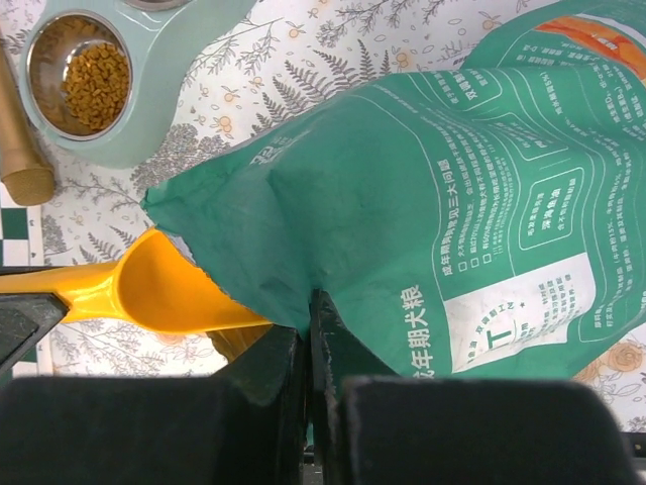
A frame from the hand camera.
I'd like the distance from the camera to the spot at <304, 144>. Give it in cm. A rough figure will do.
Looks like 16cm.

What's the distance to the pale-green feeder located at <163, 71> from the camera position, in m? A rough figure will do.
That's 0.42m.

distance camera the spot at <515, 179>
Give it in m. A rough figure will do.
Roughly 0.17m from the viewpoint.

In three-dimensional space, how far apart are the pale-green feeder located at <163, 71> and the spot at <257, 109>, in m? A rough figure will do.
Best guess: 0.10m.

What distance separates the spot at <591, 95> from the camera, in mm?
Roughly 212mm.

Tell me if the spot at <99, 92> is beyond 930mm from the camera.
No.

